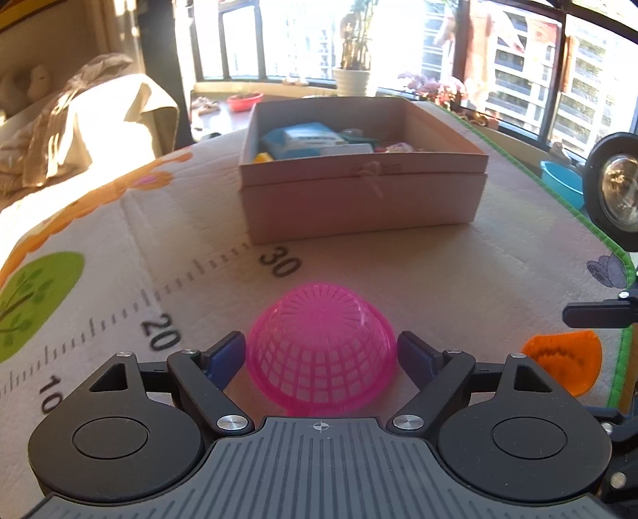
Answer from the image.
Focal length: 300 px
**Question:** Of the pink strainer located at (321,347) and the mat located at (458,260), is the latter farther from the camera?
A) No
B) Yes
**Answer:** B

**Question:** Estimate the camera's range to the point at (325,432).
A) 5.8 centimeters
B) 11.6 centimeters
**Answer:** A

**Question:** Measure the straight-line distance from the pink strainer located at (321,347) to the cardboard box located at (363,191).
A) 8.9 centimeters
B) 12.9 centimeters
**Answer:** B

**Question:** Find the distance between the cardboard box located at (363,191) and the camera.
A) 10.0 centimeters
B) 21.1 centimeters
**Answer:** B

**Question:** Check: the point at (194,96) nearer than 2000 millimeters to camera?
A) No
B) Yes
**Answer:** A

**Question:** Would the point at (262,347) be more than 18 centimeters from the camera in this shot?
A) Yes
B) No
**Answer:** B

